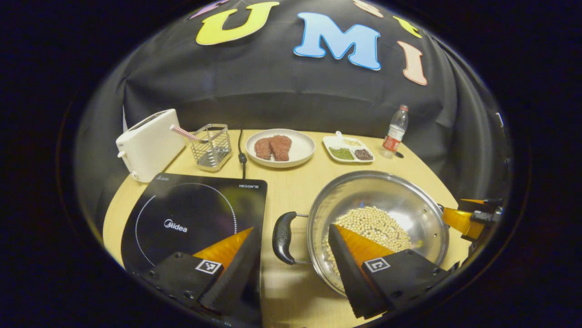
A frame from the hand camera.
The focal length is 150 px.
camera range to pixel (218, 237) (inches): 6.6
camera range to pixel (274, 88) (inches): 18.4
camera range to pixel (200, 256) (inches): 2.9
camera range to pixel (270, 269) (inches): 6.7
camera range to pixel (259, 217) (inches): 8.3
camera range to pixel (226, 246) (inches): 3.8
